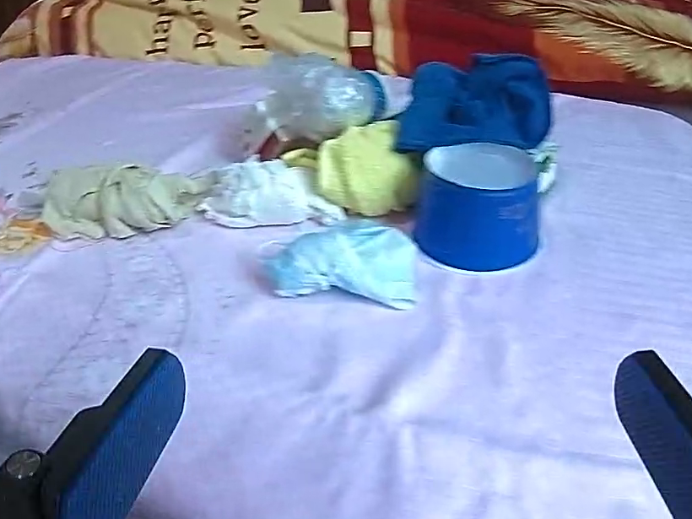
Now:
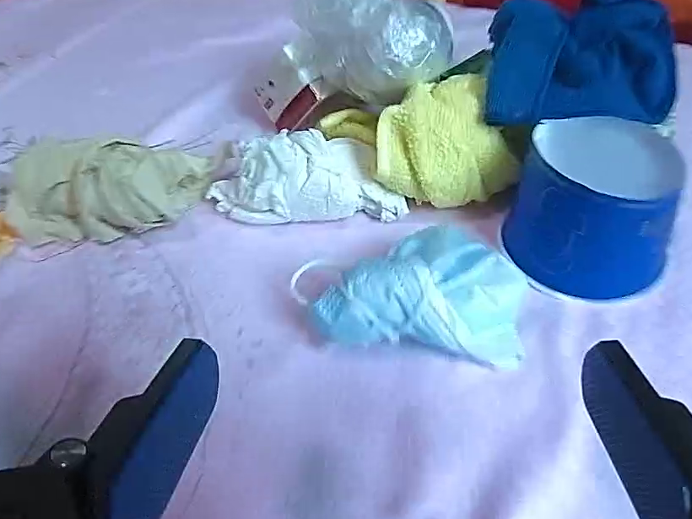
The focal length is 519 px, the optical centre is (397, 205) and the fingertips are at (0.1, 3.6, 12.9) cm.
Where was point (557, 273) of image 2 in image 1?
[446, 252]
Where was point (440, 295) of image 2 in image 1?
[355, 254]
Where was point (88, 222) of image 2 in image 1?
[110, 222]
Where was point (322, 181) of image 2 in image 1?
[281, 192]
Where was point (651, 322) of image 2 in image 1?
[520, 285]
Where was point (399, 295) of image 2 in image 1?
[326, 253]
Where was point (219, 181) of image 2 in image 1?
[208, 197]
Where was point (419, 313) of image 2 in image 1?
[340, 265]
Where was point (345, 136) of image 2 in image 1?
[300, 166]
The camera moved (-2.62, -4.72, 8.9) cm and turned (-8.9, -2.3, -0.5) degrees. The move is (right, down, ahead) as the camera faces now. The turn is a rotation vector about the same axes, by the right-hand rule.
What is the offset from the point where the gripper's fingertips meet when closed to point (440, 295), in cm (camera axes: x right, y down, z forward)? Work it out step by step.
Same point in image 1: (355, 254)
Lens distortion: small
With the camera's turn undone = (355, 254) rotated by (8.9, 2.3, 0.5) degrees = (376, 173)
Parallax in y = 173 - 295 = -122 px
Pixels from centre = 173 - 205 = -32 px
Depth = (focal length · move down - pixels from centre · move ahead) / parallax = (519 · (-4.72) - (-32) · 8.9) / (-122) = (-2449.68 - (-284.8)) / (-122) = -2164.88 / (-122) = 17.7 cm
Right of the camera = (x - centre x) · depth / focal length = (440 - 397) · 17.7 / 519 = 1.5 cm
Down from the camera = (y - centre y) · depth / focal length = (295 - 205) · 17.7 / 519 = 3.1 cm
From the fingertips = (right, down, depth) - fingertips = (1.5, 3.1, 17.7) - (0.1, 3.6, 12.9) = (1.4, -0.5, 4.8) cm
Would the fingertips close on that exact spot? no
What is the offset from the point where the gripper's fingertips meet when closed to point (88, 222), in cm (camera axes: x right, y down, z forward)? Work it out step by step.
Same point in image 1: (110, 222)
Lens distortion: large, but it has little effect on this depth
With the camera's turn undone = (110, 222) rotated by (8.9, 2.3, 0.5) degrees = (135, 139)
Parallax in y = 139 - 222 = -83 px
Pixels from centre = 139 - 205 = -66 px
Depth = (focal length · move down - pixels from centre · move ahead) / parallax = (519 · (-4.72) - (-66) · 8.9) / (-83) = (-2449.68 - (-587.4)) / (-83) = -1862.28 / (-83) = 22.4 cm
Right of the camera ≈ -15.3 cm
Down from the camera ≈ 0.8 cm
From the fingertips = (right, down, depth) - fingertips = (-15.3, 0.8, 22.4) - (0.1, 3.6, 12.9) = (-15.4, -2.8, 9.5) cm
Would the fingertips close on that exact spot? no
